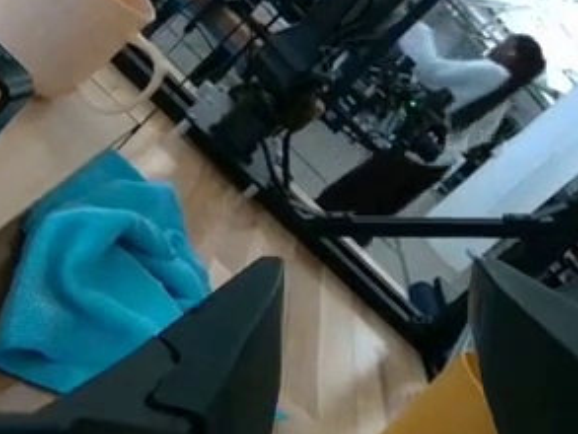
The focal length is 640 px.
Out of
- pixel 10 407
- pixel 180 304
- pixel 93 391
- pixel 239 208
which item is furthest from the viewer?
pixel 239 208

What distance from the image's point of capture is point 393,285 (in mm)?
873

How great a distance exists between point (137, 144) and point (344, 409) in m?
0.31

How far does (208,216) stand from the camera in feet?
2.09

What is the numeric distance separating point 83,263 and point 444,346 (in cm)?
58.0

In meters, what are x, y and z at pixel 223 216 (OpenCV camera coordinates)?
(-0.066, -0.002, 0.665)

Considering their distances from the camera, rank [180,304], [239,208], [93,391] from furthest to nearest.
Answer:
1. [239,208]
2. [180,304]
3. [93,391]

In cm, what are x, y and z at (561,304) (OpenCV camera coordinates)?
(3.7, 1.2, 8.5)

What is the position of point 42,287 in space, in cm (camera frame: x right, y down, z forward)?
(-12.5, 3.5, 33.7)

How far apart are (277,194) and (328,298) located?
0.14 metres

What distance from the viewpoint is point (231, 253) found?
61.7 centimetres

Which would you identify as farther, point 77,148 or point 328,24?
point 328,24

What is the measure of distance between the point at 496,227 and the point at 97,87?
1.650 feet

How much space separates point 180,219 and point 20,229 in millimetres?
158

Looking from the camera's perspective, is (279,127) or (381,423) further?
(279,127)

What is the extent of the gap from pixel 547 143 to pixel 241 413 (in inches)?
158.08

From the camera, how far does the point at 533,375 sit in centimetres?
8.1

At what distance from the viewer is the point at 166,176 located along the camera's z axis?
0.63 m

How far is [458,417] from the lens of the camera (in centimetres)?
44.6

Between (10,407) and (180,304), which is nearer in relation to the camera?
(10,407)

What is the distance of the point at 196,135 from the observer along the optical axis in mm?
759

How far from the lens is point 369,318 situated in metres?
0.79

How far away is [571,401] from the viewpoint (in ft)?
0.24
